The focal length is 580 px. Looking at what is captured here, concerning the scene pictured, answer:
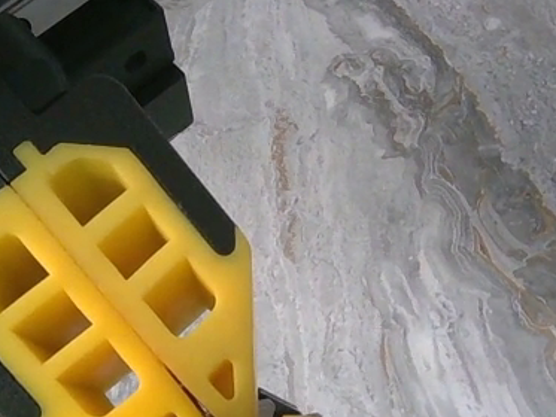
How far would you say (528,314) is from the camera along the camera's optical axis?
31.1 cm

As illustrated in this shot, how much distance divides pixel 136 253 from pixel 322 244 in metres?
0.278

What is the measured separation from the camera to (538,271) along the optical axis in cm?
31.8

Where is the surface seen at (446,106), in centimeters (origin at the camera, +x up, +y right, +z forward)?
(6.5, 10.7, 38.6)

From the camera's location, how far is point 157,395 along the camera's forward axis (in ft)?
0.311

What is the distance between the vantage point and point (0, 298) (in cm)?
9.5

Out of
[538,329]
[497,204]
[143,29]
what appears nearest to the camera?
[143,29]

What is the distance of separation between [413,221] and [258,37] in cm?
21.7

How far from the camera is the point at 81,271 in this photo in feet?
0.309

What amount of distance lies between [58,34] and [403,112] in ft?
0.982

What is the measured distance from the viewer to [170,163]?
0.101 m

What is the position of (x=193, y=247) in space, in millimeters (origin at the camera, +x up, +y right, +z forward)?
(-7, -15, 99)

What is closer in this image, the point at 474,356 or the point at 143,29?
the point at 143,29

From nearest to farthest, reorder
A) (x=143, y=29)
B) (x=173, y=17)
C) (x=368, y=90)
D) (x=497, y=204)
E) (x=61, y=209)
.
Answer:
(x=61, y=209), (x=143, y=29), (x=497, y=204), (x=368, y=90), (x=173, y=17)

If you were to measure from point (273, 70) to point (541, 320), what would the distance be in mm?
265

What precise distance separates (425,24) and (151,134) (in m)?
0.364

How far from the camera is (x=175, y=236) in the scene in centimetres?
9.9

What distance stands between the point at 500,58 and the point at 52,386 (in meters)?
0.366

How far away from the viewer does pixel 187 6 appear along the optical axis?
54.2 cm

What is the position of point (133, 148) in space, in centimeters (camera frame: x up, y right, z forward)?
(1.0, -2.5, 10.0)

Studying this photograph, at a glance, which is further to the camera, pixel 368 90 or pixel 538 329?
pixel 368 90

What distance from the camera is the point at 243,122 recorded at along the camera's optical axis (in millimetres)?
448

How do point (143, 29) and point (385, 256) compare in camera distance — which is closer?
point (143, 29)
